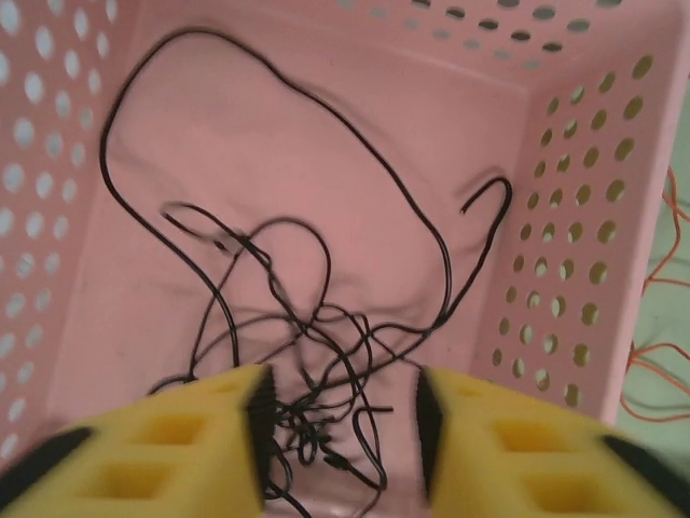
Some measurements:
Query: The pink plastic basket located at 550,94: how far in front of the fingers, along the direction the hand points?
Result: 135 mm
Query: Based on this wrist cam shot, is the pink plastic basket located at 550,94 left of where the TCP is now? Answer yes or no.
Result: no
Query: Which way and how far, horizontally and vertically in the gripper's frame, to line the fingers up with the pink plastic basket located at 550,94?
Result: right: 91 mm, up: 45 mm
